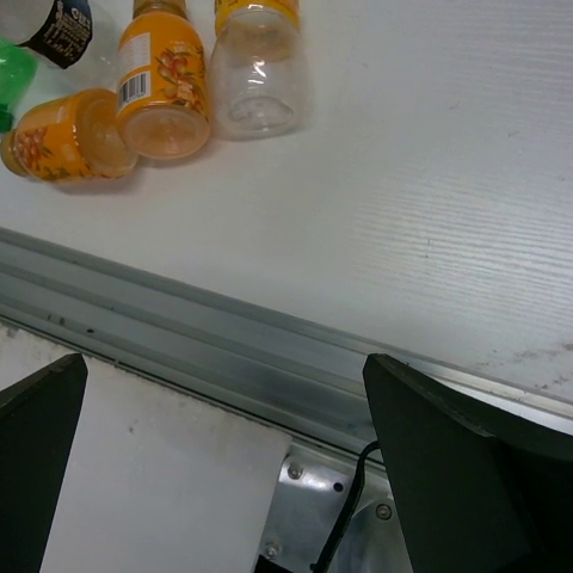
[request] Where is the orange bottle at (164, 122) relative to the black label in the image, left or right?
[A] right
[B] left
[reply] [A]
[request] If the gripper travels 10 cm the way it's pointing, do its fingertips pass the point level with the orange bottle?
[A] No
[B] Yes
[reply] [A]
